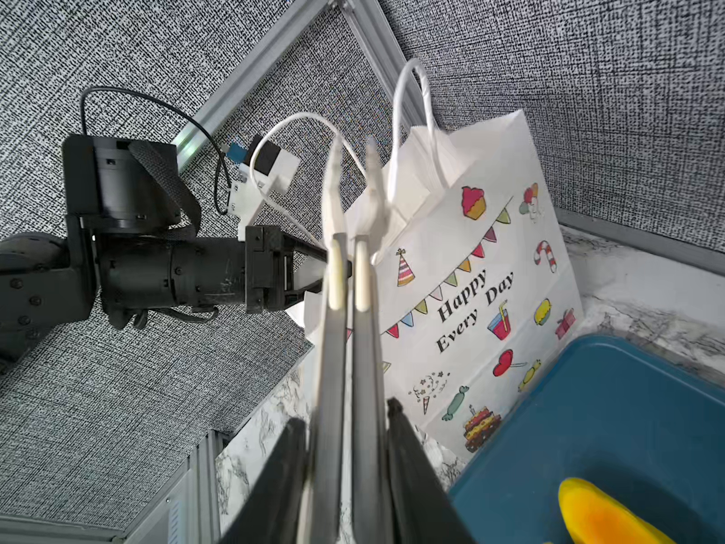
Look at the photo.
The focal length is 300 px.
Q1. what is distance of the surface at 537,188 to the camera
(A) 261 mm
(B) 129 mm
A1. (A)

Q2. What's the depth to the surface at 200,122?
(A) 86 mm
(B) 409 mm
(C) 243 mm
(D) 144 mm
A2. (B)

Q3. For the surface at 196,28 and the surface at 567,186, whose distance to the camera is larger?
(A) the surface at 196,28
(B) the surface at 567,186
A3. (B)

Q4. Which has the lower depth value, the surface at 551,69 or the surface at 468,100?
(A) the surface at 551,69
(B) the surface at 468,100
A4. (A)

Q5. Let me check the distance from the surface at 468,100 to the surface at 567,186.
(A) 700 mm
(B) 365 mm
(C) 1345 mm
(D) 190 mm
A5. (D)

